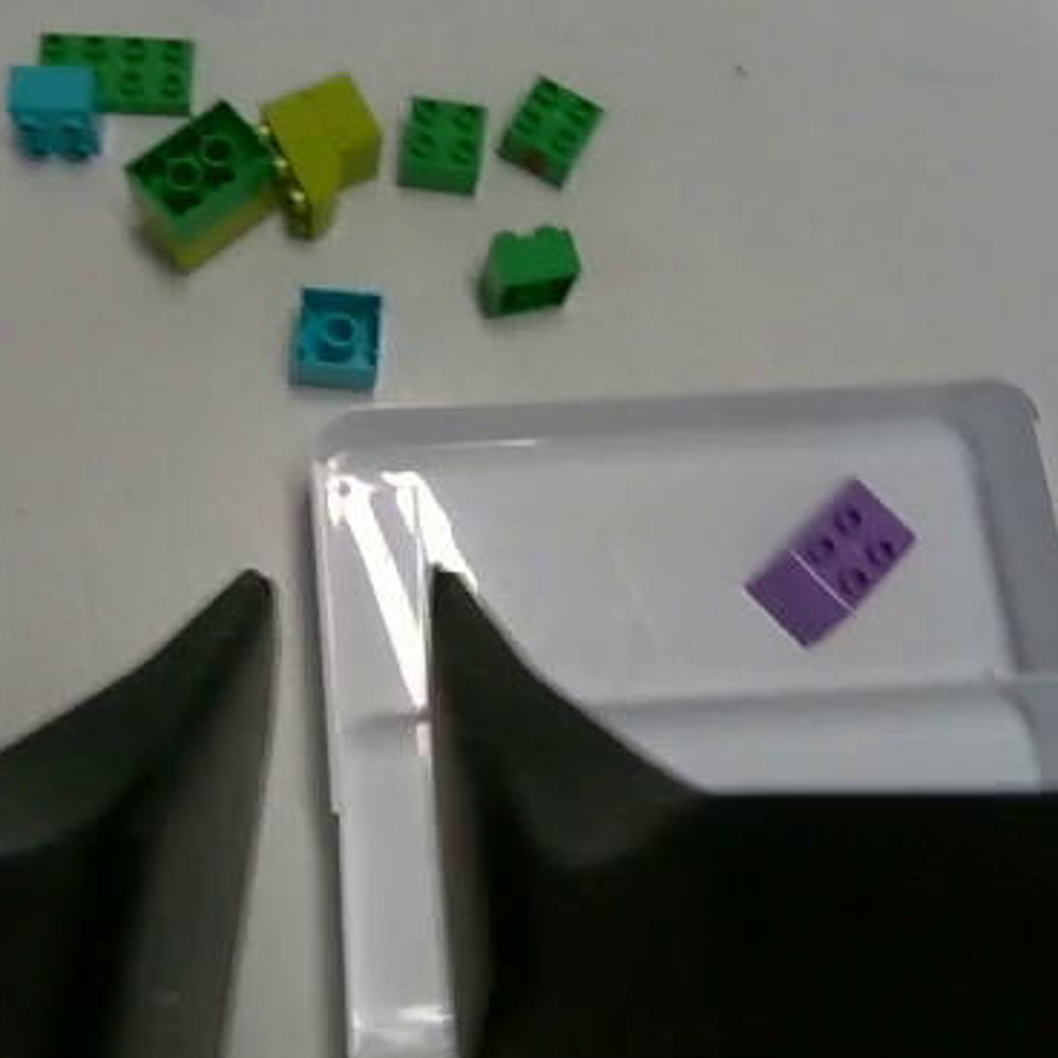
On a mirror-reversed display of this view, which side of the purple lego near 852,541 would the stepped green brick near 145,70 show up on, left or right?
Right.
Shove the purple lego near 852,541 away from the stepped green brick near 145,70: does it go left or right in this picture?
Right.
